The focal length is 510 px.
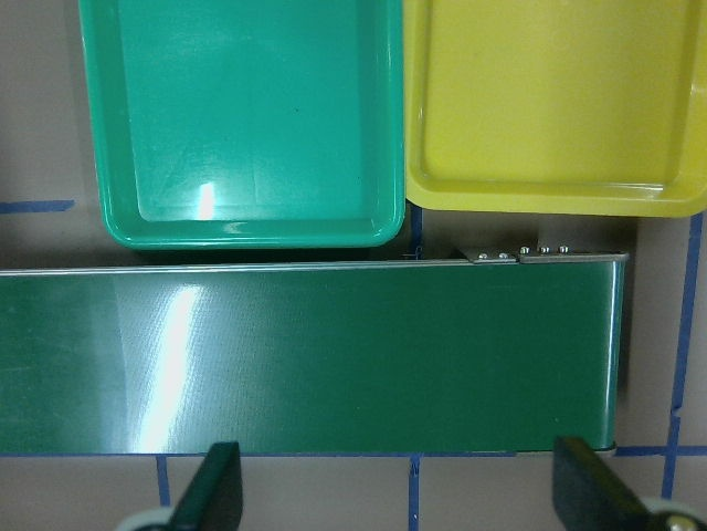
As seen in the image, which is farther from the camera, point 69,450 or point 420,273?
point 69,450

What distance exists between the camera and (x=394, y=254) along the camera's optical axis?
1.473 feet

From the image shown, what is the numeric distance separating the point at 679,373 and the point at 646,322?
0.059 m

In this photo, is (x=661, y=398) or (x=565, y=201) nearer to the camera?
(x=565, y=201)

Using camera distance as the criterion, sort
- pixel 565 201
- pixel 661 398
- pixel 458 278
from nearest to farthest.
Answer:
pixel 458 278
pixel 565 201
pixel 661 398

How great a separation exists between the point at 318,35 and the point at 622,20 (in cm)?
24.1

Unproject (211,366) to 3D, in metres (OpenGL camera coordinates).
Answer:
(-0.113, -0.079, -0.403)

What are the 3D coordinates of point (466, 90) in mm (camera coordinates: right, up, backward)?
(90, 143, -419)

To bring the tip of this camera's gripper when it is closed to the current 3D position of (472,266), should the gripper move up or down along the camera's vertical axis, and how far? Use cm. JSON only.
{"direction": "up", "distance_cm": 5.7}

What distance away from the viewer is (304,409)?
40.5 cm

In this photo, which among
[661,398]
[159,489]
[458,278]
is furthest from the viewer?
[159,489]

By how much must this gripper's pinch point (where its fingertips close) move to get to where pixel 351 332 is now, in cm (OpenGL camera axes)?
(-1.5, 0.7, -23.2)

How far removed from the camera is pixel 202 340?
39.9 centimetres

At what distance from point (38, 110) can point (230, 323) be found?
9.94 inches

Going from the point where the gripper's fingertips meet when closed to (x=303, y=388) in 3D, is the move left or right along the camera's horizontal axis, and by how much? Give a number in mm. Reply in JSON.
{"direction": "left", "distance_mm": 53}

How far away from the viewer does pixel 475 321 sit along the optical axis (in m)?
0.386

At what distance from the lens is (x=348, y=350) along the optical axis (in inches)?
15.53

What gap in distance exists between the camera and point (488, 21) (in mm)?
408

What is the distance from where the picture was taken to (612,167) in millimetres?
426

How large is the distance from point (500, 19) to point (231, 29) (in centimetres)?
21.6

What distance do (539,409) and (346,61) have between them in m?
0.315

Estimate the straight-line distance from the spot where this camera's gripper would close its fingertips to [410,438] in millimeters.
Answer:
259

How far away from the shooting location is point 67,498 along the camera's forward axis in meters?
0.508

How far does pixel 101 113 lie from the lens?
16.30 inches

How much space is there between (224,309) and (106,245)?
0.147 metres

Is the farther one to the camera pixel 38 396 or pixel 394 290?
pixel 38 396

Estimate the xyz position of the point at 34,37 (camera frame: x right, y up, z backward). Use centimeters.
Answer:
(-26.8, 19.1, -42.5)
